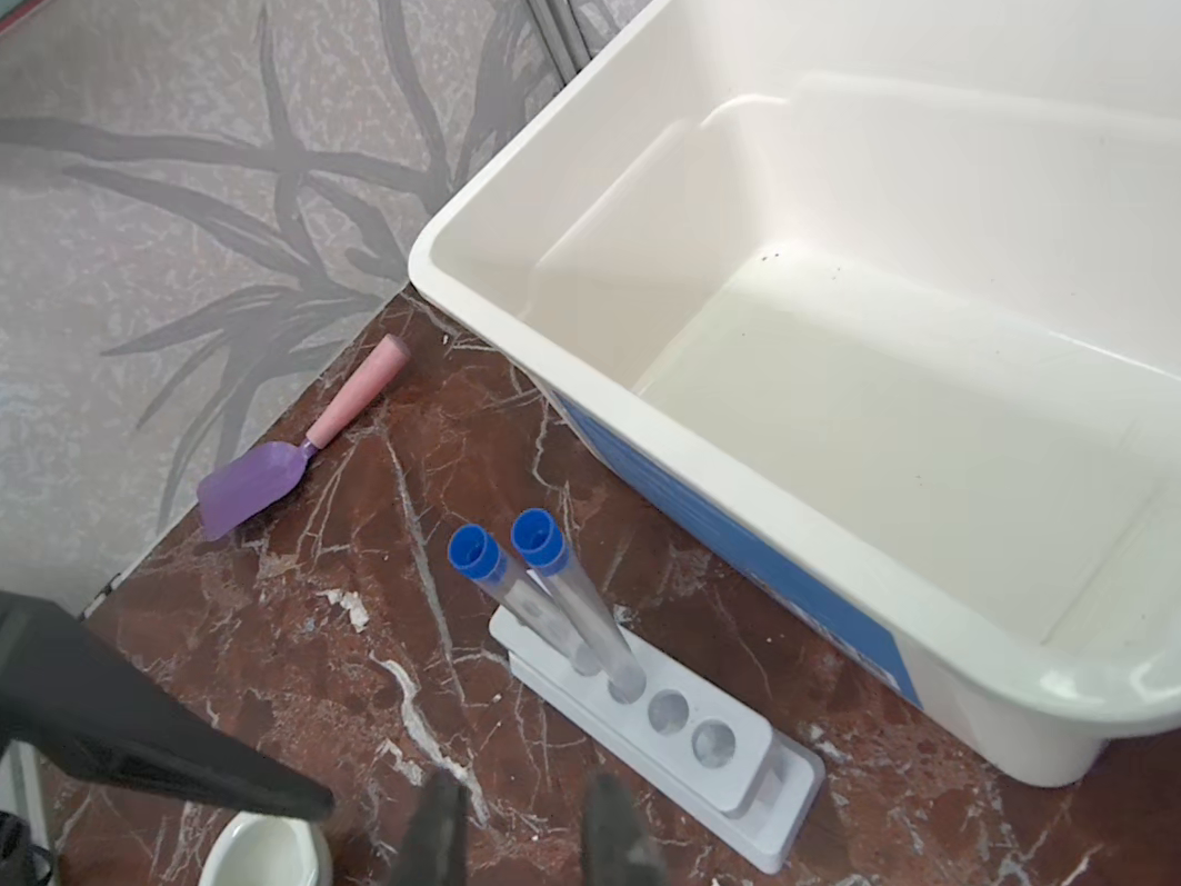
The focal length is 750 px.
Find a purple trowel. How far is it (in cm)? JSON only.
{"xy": [249, 486], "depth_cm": 58.9}
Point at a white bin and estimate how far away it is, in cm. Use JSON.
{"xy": [1004, 277], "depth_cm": 37.6}
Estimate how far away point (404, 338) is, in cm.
64.1
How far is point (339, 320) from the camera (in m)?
0.758
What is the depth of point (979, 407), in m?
0.371
